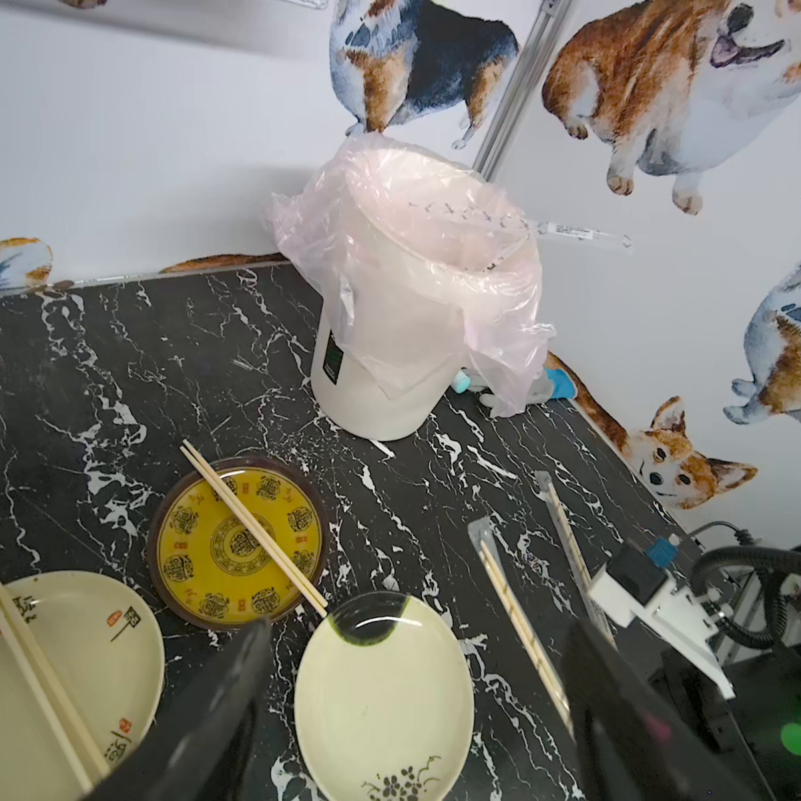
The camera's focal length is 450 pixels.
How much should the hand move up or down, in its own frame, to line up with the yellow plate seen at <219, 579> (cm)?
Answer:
21.1 centimetres down
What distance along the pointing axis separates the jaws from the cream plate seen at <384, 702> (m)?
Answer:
0.154 metres
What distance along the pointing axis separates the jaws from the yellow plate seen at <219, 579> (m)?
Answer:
0.204 metres
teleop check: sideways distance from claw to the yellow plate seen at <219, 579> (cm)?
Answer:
16.8 centimetres left
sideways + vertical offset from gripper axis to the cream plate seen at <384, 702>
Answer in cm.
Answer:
3.0 centimetres left / 28.5 centimetres down
